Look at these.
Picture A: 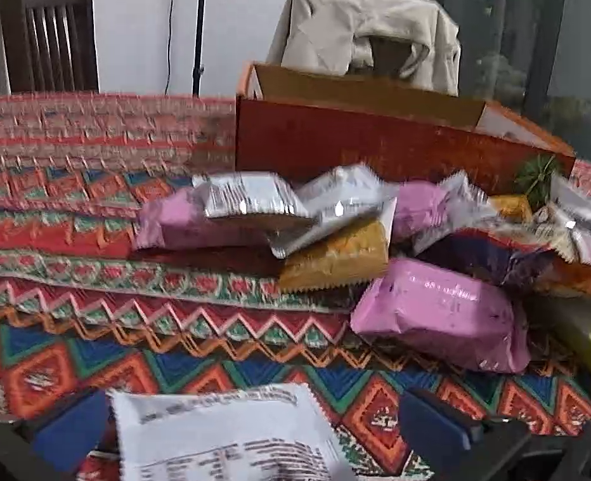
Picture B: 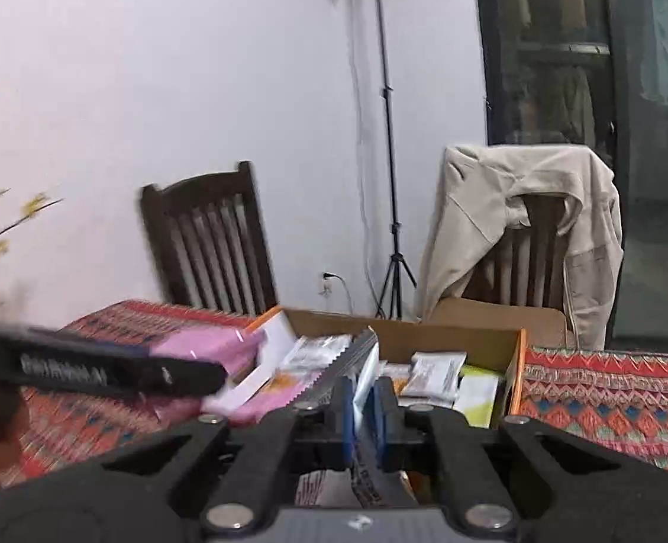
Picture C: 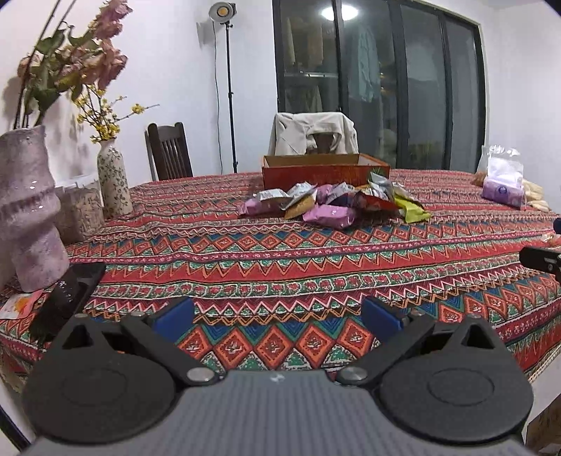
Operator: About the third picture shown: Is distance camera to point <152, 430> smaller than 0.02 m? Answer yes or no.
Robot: No
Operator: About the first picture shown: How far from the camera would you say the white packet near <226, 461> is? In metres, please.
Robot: Measured from the camera, the white packet near <226, 461> is 0.139 m away.
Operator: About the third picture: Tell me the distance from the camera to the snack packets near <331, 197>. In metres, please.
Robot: The distance between the lens and the snack packets near <331, 197> is 0.522 m.
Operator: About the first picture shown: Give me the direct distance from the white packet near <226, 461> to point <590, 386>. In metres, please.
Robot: The real-world distance between the white packet near <226, 461> and point <590, 386> is approximately 0.201 m.
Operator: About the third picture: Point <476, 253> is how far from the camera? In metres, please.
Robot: Relative to the camera, point <476, 253> sits at a depth of 0.328 m.
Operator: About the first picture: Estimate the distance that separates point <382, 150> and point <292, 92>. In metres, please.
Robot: The distance of point <382, 150> from point <292, 92> is about 0.233 m.
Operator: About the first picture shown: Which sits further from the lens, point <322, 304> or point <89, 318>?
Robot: Between point <89, 318> and point <322, 304>, the one lying at greater depth is point <322, 304>.
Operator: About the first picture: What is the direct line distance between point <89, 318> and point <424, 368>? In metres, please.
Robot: The estimated distance from point <424, 368> to point <89, 318> is 0.165 m.
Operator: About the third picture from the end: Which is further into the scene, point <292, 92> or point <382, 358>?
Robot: Of point <292, 92> and point <382, 358>, the more distant from the viewpoint is point <292, 92>.
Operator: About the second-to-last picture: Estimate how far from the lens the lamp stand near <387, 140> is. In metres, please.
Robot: The estimated depth of the lamp stand near <387, 140> from the camera is 1.726 m.
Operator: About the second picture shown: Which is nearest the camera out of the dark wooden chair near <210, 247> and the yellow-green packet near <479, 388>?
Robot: Weighing the dark wooden chair near <210, 247> against the yellow-green packet near <479, 388> for camera distance, the nearer is the yellow-green packet.
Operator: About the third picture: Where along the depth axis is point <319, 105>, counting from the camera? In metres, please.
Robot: Relative to the camera, point <319, 105> sits at a depth of 2.138 m.
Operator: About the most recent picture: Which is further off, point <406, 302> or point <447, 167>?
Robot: Comparing point <406, 302> with point <447, 167>, the object at greater depth is point <447, 167>.
